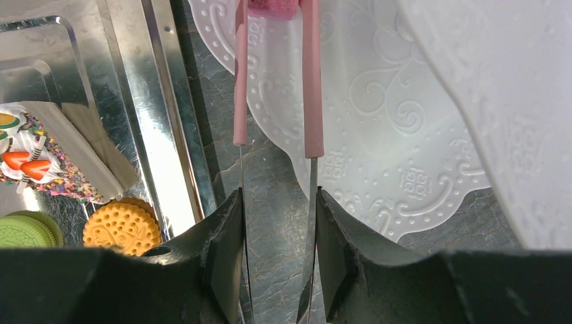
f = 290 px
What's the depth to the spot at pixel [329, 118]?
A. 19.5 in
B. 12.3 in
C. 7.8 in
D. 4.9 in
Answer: C
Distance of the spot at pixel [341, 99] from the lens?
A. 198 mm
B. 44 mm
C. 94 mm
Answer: A
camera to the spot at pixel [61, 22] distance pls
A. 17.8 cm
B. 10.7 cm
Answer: A
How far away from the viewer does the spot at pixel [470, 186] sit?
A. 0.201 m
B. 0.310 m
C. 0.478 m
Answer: A
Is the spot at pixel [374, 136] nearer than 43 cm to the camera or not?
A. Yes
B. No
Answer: A
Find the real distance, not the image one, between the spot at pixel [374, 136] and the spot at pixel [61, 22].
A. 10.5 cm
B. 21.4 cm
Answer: B
